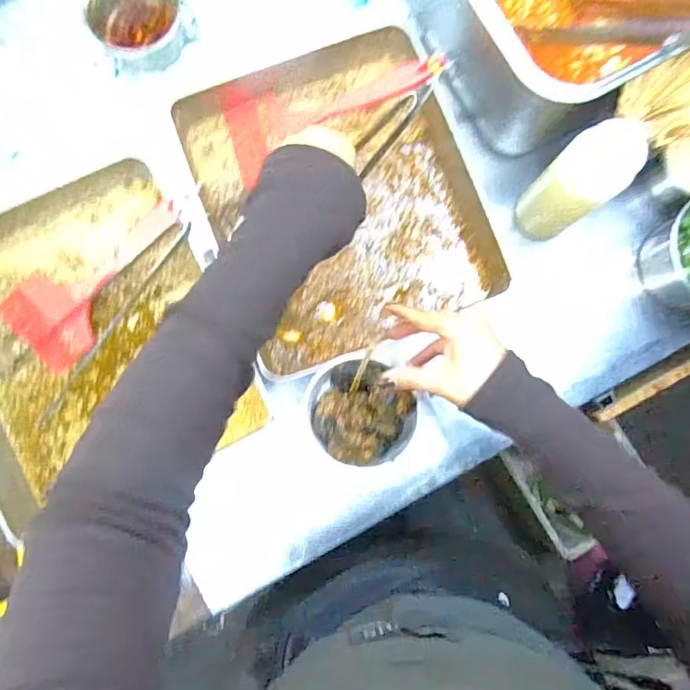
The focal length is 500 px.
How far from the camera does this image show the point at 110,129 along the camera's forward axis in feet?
1.991

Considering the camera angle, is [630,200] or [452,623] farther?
[630,200]

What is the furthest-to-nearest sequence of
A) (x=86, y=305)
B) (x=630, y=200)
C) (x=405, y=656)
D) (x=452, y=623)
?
(x=630, y=200)
(x=86, y=305)
(x=452, y=623)
(x=405, y=656)

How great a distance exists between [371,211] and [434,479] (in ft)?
1.053

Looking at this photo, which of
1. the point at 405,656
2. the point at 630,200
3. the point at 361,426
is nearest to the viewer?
the point at 405,656

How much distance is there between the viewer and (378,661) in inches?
11.40

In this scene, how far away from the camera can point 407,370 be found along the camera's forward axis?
42.3cm

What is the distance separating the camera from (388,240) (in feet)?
1.895

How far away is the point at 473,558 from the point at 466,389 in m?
0.231

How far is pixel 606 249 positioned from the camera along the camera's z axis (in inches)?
27.82

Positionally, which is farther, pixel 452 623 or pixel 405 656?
pixel 452 623

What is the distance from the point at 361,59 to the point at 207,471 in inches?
20.18

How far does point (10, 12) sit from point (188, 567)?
0.683 meters

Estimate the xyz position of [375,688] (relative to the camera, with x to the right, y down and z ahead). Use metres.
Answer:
(0.016, 0.178, 0.258)

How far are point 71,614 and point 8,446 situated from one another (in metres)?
0.389

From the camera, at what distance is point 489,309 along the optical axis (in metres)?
0.843

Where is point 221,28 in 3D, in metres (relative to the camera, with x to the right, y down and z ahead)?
(-0.152, -0.390, 0.613)

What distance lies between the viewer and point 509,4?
56.7 cm

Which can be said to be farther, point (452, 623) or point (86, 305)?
point (86, 305)

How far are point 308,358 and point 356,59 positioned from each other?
353 mm

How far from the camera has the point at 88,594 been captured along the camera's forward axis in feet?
0.785

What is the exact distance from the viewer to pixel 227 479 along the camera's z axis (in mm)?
583

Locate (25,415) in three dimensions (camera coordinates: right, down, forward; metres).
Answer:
(-0.356, 0.078, 0.554)
